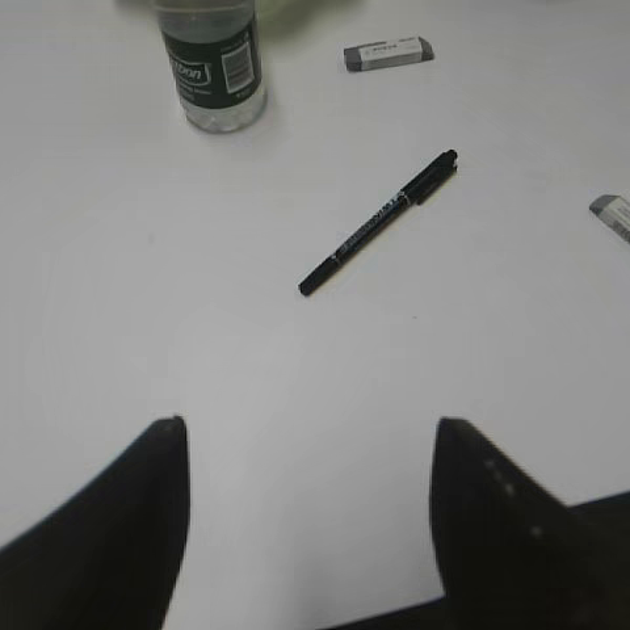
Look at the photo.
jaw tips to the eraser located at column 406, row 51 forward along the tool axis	38.6 centimetres
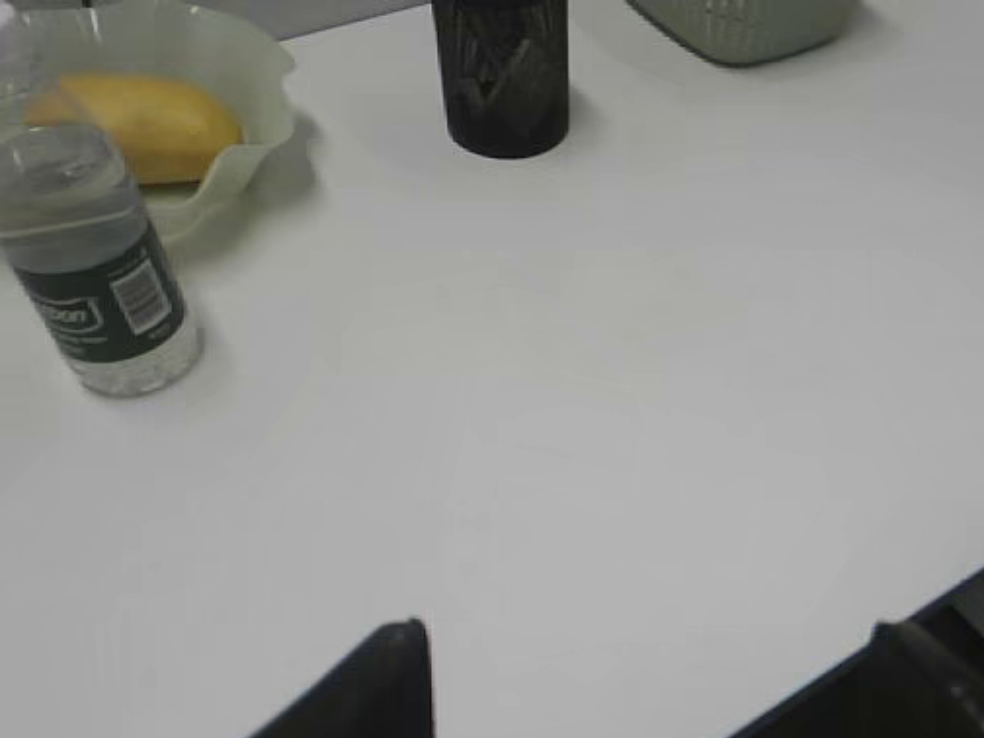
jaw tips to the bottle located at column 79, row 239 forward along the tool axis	29.4 centimetres
